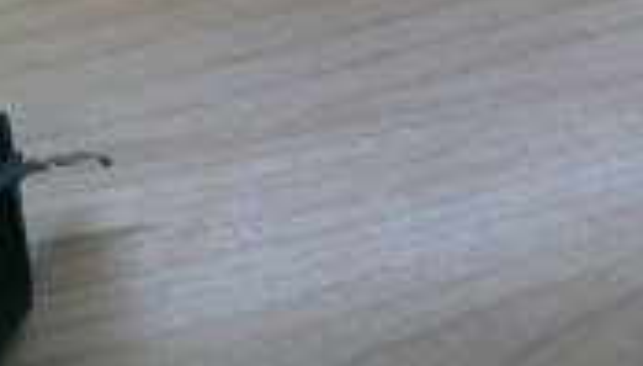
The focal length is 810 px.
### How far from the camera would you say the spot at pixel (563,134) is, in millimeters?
Approximately 106 mm

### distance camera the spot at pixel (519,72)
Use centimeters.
Approximately 10.9 cm

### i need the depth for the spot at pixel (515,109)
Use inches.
Approximately 4.2 in

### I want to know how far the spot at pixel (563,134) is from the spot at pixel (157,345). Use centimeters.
Approximately 5.8 cm

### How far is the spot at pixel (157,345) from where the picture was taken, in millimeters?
Approximately 98 mm

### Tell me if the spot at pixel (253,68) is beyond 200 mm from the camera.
No

